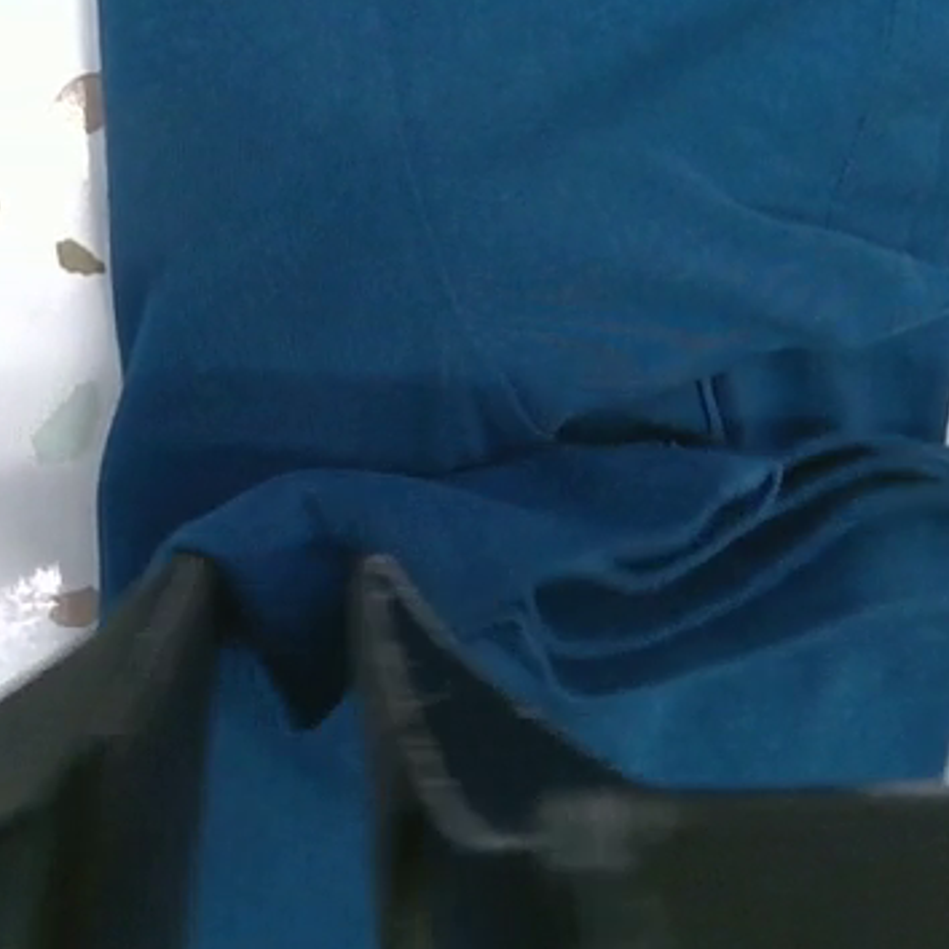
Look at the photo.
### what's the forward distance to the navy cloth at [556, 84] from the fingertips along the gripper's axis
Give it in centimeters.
9.2 centimeters

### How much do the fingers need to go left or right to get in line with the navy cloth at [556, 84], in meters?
right: 0.049 meters

